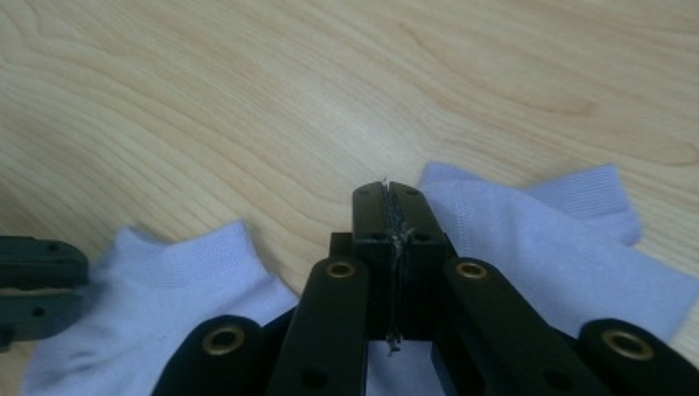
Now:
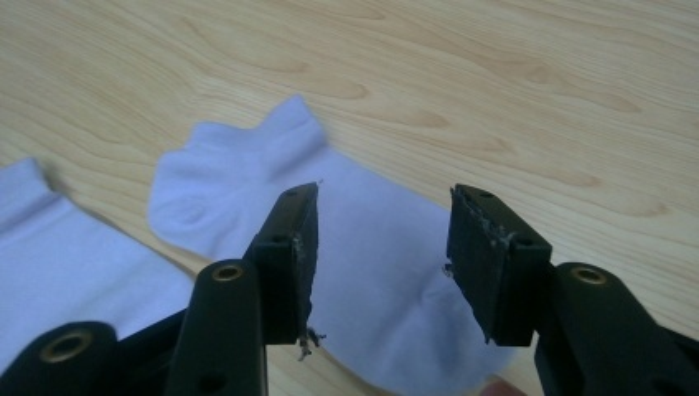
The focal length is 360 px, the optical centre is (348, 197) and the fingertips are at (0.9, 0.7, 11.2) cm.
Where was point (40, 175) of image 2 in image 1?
[251, 247]
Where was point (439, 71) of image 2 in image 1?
out of view
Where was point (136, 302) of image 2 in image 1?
out of view
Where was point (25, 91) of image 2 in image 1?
[215, 117]
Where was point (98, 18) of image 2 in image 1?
[291, 21]
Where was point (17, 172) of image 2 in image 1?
[227, 241]
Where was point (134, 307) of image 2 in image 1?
out of view
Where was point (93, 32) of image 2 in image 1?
[287, 39]
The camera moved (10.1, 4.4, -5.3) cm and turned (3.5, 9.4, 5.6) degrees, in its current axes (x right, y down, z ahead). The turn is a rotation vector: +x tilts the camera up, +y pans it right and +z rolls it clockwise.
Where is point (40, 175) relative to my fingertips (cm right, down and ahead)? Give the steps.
Same point in image 1: (251, 247)
Lens distortion: small
Corrected for the turn = (251, 247) rotated by (-3.5, -9.4, -5.6) degrees = (190, 286)
Shift in x = 190 - 40 = 150 px
Pixels from centre = 190 - 348 = -158 px
Depth = (focal length * move right - pixels from centre * move ahead) / shift = (360 * 10.1 - (-158) * (-5.3)) / 150 = (3636 - 837.4) / 150 = 2798.6 / 150 = 18.7 cm
Right of the camera: about -16.2 cm
Down from the camera: about -1.1 cm
From the fingertips = (right, down, depth) - fingertips = (-16.2, -1.1, 18.7) - (0.9, 0.7, 11.2) = (-17.1, -1.8, 7.5) cm
Is that point where the fingertips would close? no
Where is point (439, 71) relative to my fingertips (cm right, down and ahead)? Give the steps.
Same point in image 1: out of view, so can't triangulate
Depth by eye: about 21.9 cm
Right of the camera = (x - centre x) * depth / focal length = (439 - 348) * 21.9 / 360 = 5.5 cm
Down from the camera = (y - centre y) * depth / focal length = (71 - 197) * 21.9 / 360 = -7.7 cm
From the fingertips = (right, down, depth) - fingertips = (5.5, -7.7, 21.9) - (0.9, 0.7, 11.2) = (4.6, -8.4, 10.7) cm
Is that point where the fingertips would close? no
